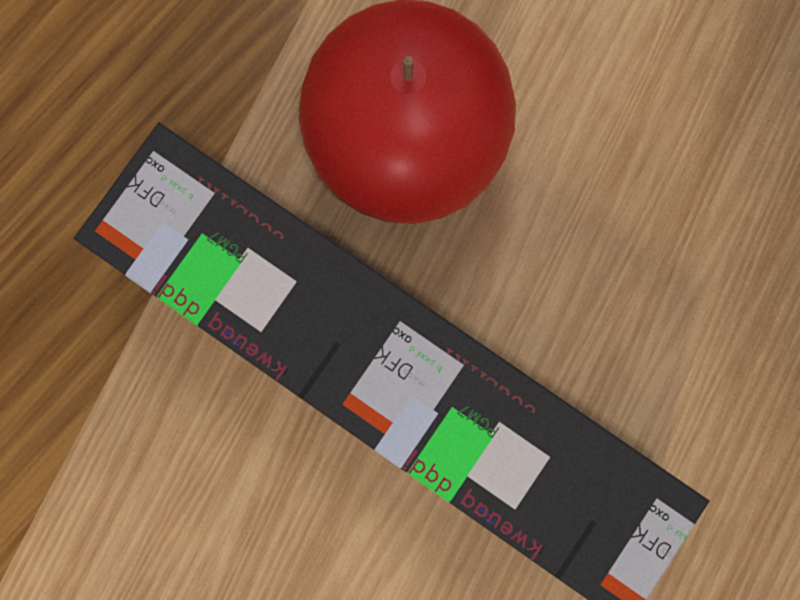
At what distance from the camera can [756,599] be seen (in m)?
0.239

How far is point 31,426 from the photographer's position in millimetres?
244

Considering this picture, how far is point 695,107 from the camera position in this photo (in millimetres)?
252

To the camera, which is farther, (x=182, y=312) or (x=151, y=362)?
(x=151, y=362)

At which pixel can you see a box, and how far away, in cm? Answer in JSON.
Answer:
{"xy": [392, 371], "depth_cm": 20.7}

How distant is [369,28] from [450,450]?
0.124 m

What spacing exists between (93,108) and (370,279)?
5.11 inches

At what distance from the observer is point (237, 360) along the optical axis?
9.67 inches

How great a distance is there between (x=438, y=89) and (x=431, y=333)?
70 millimetres

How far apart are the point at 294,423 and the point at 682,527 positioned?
13.0 centimetres

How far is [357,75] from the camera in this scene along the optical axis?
19.0cm

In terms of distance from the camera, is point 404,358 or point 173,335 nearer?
point 404,358

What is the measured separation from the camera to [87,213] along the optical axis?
0.250 metres

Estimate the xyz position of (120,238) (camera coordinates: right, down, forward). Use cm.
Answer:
(-8.5, -1.9, 21.0)

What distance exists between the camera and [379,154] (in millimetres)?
193

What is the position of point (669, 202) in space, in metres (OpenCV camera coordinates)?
(0.098, -0.035, 0.249)

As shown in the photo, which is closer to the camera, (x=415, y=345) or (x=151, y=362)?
(x=415, y=345)

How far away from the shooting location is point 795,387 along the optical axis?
244 mm
